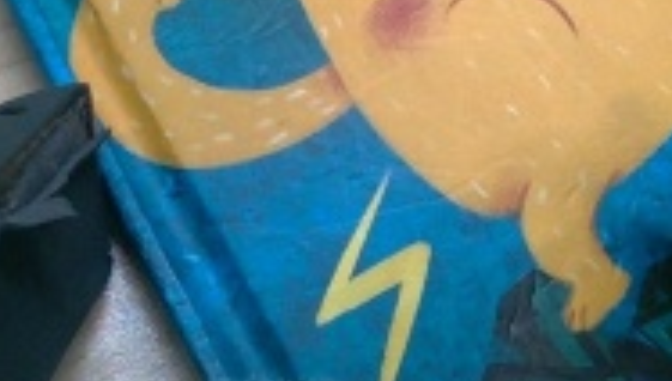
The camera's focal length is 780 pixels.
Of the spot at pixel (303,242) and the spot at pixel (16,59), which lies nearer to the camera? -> the spot at pixel (303,242)
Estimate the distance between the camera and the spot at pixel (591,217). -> 9.5 cm
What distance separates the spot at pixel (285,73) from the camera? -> 9.6 cm
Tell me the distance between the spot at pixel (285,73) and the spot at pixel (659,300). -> 5.3 cm
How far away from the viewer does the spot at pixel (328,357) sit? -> 8.4 cm
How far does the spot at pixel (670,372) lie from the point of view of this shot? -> 9.0 cm
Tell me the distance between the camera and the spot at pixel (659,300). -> 9.3 cm
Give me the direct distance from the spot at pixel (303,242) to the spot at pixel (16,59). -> 5.3 cm
